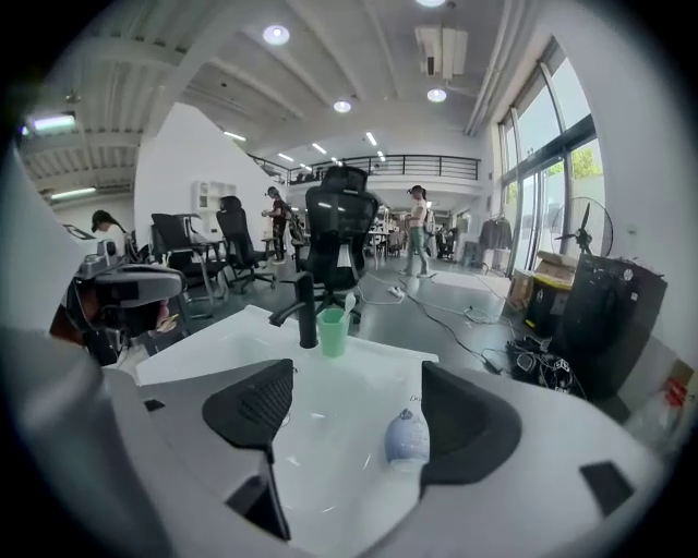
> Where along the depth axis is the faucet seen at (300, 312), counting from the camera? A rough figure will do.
0.4m
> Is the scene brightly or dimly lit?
Brightly lit
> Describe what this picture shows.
A fisheye view from a gripper over a white sink with a black faucet, a green cup and a bluish bottle, with office chairs, people and tall windows in a large open room behind.
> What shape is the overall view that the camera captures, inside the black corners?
Roughly circular
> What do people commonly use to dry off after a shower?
A towel
